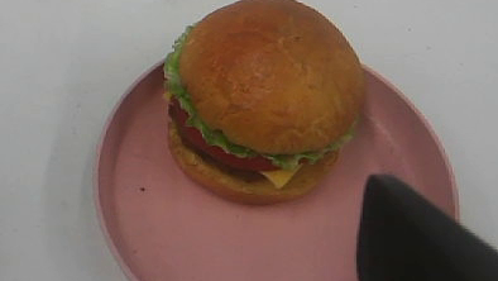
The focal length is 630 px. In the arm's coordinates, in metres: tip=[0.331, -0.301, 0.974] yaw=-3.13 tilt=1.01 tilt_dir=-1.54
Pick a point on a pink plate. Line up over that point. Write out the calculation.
Pink plate: pixel (195, 257)
Spot straight below the gripper: below the image
Error right in the image ≈ 0.007 m
Error up in the image ≈ 0.072 m
Image right, in the arm's axes = (cos(yaw), sin(yaw)) = (cos(-3.13), sin(-3.13)) = (-1.000, -0.012)
Image up, in the arm's axes = (-sin(yaw), cos(yaw)) = (0.012, -1.000)
Move = error right * image right + error up * image up = 0.007 * (-1.000, -0.012) + 0.072 * (0.012, -1.000) = (-0.006, -0.072) m
Goal = tip + move = (0.331, -0.301) + (-0.006, -0.072) = (0.325, -0.373) m
Length of the move = sqrt((-0.006)^2 + (-0.072)^2) = 0.072 m
Lined up before the move (within 0.02 m)? 0.072 >= 0.02, so no
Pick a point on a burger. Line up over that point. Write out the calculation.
Burger: pixel (263, 95)
Spot straight below the gripper: below the image
Error right in the image ≈ 0.044 m
Error up in the image ≈ 0.132 m
Image right, in the arm's axes = (cos(yaw), sin(yaw)) = (cos(-3.13), sin(-3.13)) = (-1.000, -0.012)
Image up, in the arm's axes = (-sin(yaw), cos(yaw)) = (0.012, -1.000)
Move = error right * image right + error up * image up = 0.044 * (-1.000, -0.012) + 0.132 * (0.012, -1.000) = (-0.042, -0.133) m
Goal = tip + move = (0.331, -0.301) + (-0.042, -0.133) = (0.289, -0.434) m
Length of the move = sqrt((-0.042)^2 + (-0.133)^2) = 0.139 m
Lined up before the move (within 0.02 m)? 0.139 >= 0.02, so no
